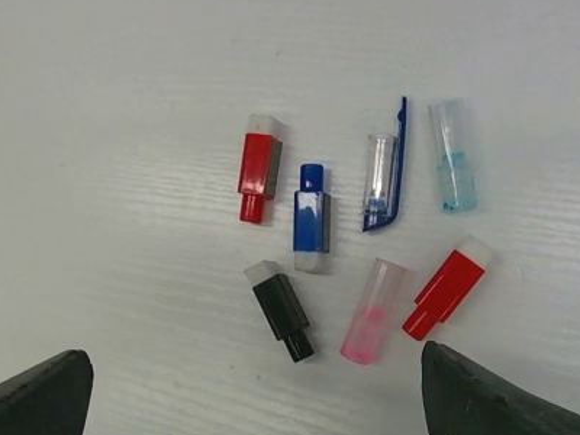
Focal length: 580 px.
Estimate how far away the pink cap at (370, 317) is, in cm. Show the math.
Real size ~ 3.8 cm
Edge pixels: (356, 362), (389, 263)
Size in the image = sqrt((389 - 356)**2 + (362 - 263)**2) = 104 px
Depth = focal length * real size / size in the image = 580 * 3.8 / 104 = 21.2 cm
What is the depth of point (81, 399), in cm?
14.1
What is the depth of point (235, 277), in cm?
23.1
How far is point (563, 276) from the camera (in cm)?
19.3
